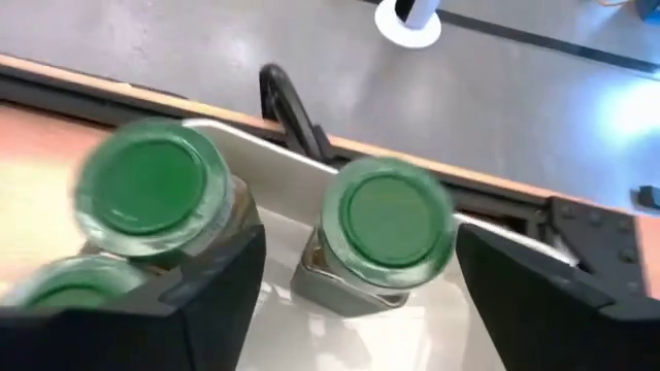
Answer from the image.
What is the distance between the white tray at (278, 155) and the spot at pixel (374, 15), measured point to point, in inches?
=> 59.8 inches
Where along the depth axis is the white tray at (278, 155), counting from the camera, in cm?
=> 14.7 centimeters
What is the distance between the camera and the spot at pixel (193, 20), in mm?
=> 1325 millimeters
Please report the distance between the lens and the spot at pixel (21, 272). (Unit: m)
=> 0.184 meters
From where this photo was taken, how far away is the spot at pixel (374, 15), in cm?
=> 146.1 centimeters
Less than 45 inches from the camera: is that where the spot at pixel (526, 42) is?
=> no
